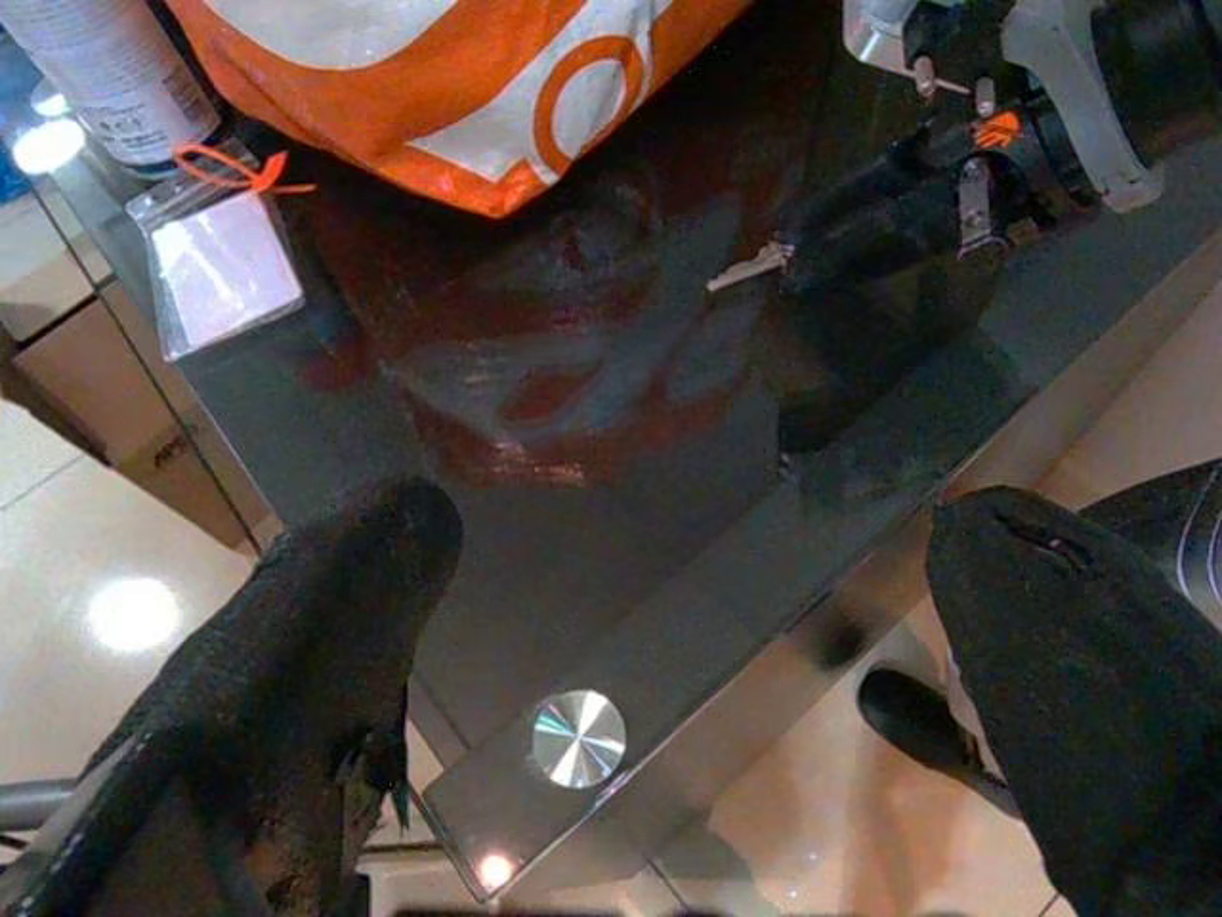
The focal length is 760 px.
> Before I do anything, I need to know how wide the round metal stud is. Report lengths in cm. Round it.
Roughly 3 cm
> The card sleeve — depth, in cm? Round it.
Roughly 31 cm
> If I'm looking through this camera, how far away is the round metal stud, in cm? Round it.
Roughly 22 cm
